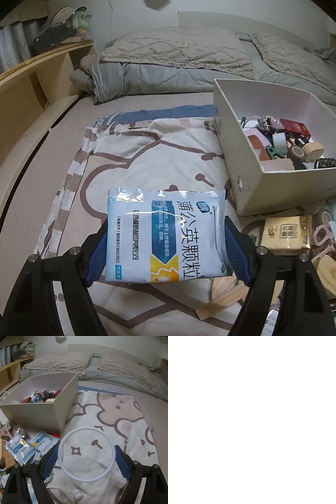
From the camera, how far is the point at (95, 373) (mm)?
620 millimeters
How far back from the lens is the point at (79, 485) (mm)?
137 millimeters
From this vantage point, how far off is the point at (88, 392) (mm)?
395 millimeters
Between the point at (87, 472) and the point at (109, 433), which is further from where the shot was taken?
the point at (109, 433)
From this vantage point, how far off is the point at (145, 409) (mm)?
382 millimeters
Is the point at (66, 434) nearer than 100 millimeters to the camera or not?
nope
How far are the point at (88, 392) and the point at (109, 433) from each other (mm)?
246 millimeters
